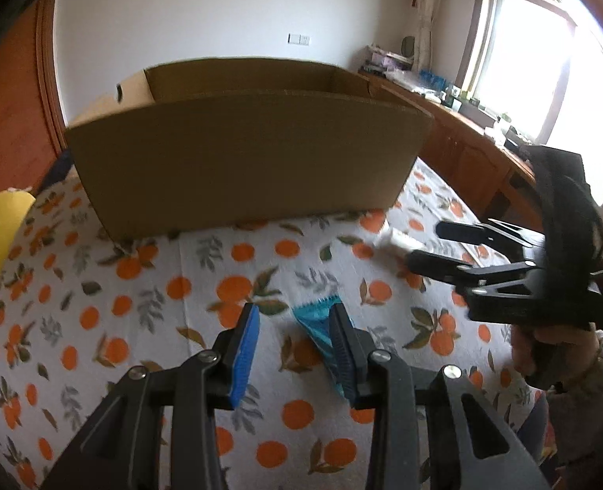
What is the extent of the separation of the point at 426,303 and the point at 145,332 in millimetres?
228

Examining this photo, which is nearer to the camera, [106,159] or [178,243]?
[106,159]

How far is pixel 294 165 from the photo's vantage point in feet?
0.594

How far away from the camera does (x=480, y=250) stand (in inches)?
10.00

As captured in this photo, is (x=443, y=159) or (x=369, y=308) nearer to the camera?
(x=369, y=308)

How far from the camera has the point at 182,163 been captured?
0.481 feet

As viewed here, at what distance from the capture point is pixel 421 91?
121.4cm

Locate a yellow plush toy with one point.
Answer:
[2,232]

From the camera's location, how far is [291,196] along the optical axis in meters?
0.207

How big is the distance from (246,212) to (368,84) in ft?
0.746

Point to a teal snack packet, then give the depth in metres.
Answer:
(317, 330), 0.154 metres

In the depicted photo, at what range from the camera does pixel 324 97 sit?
0.458 feet

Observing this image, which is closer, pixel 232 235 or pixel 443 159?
pixel 232 235

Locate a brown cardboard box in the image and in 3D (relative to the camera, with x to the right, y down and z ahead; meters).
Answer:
(242, 153), at (-0.041, -0.064, 0.158)

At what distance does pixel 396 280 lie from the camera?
202 millimetres

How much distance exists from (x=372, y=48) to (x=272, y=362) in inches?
89.82

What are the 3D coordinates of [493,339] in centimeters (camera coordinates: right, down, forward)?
(19.5, 9.3, 17.1)

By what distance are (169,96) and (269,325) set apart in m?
0.342

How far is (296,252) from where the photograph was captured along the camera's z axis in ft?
0.678

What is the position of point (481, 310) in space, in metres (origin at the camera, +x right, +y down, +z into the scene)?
(0.106, 0.038, 0.109)
